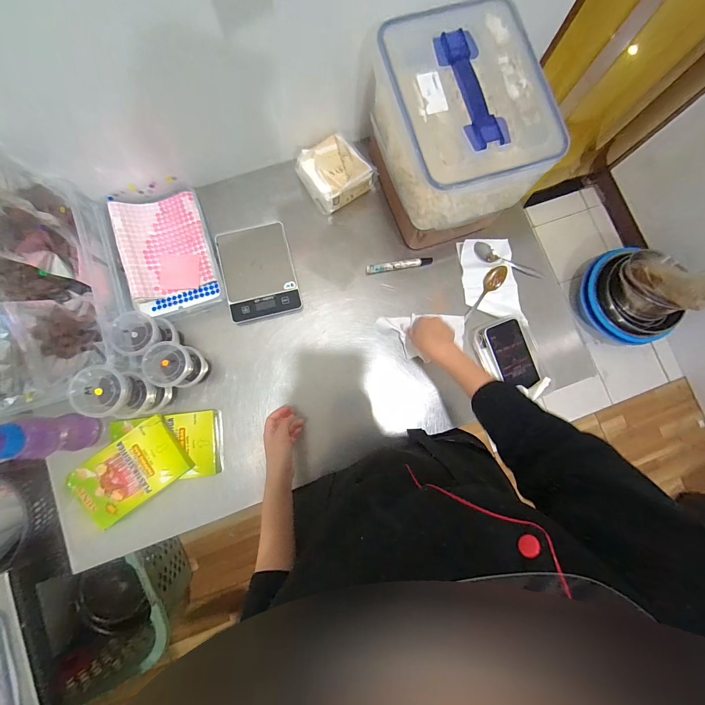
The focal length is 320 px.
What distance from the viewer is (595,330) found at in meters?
1.488

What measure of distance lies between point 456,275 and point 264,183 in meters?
0.466

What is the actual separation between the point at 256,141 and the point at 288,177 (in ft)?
0.344

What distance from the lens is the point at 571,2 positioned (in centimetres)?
58.2

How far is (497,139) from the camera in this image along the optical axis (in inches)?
18.05

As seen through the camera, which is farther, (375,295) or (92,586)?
(92,586)

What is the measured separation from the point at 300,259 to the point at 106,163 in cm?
41.3

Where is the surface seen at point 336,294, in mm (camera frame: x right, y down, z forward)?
(-34, -123, 685)

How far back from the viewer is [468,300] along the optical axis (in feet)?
2.282

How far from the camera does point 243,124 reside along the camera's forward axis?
2.258 feet

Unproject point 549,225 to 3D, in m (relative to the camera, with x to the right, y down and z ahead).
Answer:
(0.966, -0.624, 1.577)

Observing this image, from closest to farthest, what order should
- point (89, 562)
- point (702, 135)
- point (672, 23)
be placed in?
point (89, 562) → point (672, 23) → point (702, 135)

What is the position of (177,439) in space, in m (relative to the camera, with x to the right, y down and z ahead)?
(-0.333, 0.166, 0.613)

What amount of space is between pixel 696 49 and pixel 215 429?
1685 mm

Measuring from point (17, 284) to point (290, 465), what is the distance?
1.620 feet

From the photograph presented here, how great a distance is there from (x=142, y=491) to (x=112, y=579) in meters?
0.928

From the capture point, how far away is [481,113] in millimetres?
464

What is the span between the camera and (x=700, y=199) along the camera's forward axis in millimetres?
1163

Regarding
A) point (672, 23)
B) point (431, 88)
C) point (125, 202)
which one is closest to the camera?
point (431, 88)

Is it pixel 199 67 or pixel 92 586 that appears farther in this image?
pixel 92 586

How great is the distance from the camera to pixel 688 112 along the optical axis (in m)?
1.129

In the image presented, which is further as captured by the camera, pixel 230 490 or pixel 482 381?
pixel 230 490

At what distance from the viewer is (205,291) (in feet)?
2.210
